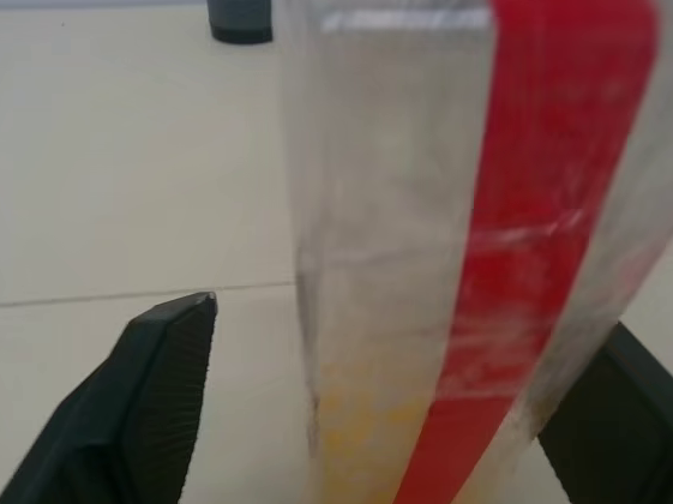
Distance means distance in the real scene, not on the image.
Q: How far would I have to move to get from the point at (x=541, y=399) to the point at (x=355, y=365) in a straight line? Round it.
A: 3 cm.
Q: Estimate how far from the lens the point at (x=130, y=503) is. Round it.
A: 6 cm.
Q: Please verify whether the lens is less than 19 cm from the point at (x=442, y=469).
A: Yes.
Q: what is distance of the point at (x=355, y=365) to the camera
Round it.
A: 6 cm.
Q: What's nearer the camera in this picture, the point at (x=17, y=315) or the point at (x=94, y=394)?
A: The point at (x=94, y=394).
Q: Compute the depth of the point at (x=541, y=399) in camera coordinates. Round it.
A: 7 cm.
